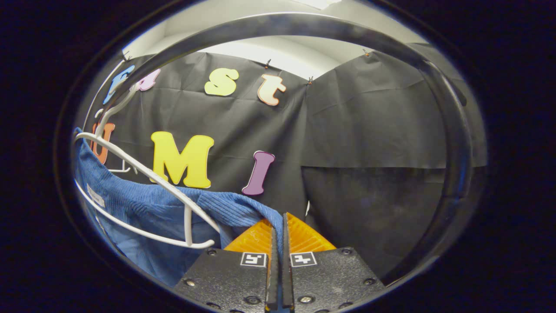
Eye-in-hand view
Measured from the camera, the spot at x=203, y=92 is 23.7 inches away.
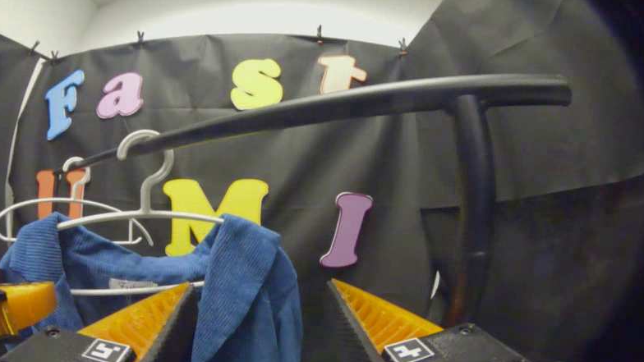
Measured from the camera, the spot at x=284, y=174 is 33.0 inches away.
